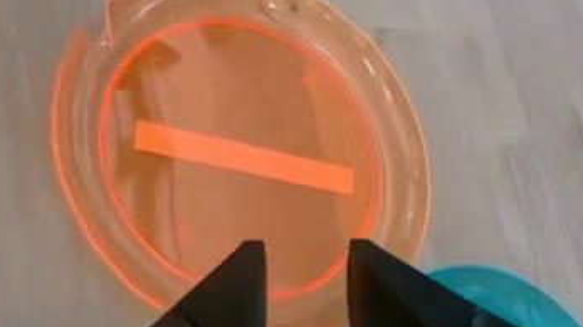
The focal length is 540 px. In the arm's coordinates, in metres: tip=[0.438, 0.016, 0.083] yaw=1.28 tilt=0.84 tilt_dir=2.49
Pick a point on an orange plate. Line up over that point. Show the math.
Orange plate: at (236, 129)
Spot straight below the gripper: (184, 318)
Offset right in the picture ≈ 0.018 m
Offset up in the picture ≈ 0.077 m
Picture right, in the arm's axes = (cos(yaw), sin(yaw)) = (cos(1.28), sin(1.28)) = (0.287, 0.958)
Picture up, in the arm's axes = (-sin(yaw), cos(yaw)) = (-0.958, 0.287)
Move = offset right × picture right + offset up × picture up = 0.018 × (0.287, 0.958) + 0.077 × (-0.958, 0.287) = (-0.069, 0.039) m
New position = tip + move = (0.438, 0.016) + (-0.069, 0.039) = (0.369, 0.055) m
Distance to move = √((-0.069)² + 0.039²) = 0.079 m
Already lined up (within 0.02 m)? 0.079 ≥ 0.02, so no
